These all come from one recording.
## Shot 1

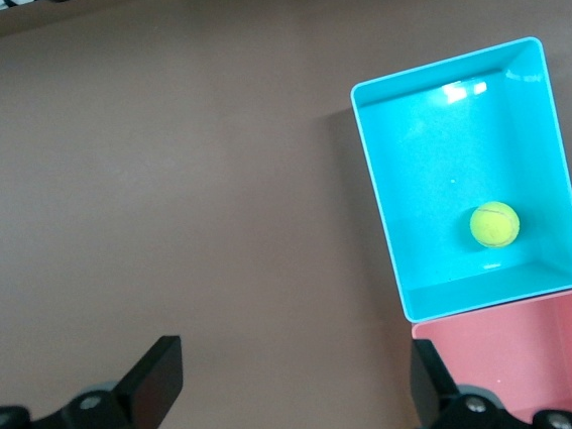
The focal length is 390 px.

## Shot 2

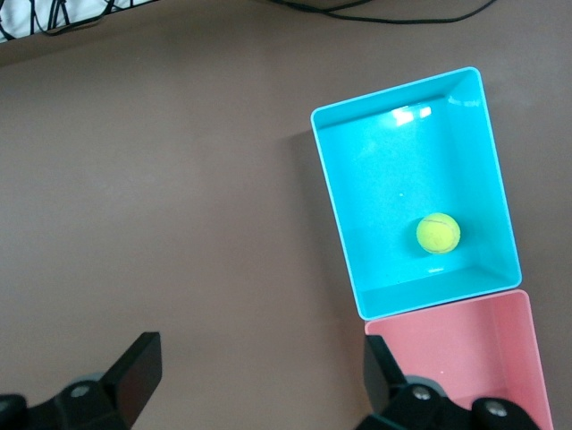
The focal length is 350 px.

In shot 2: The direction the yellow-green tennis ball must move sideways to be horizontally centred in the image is left.
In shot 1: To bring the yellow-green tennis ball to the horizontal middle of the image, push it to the left.
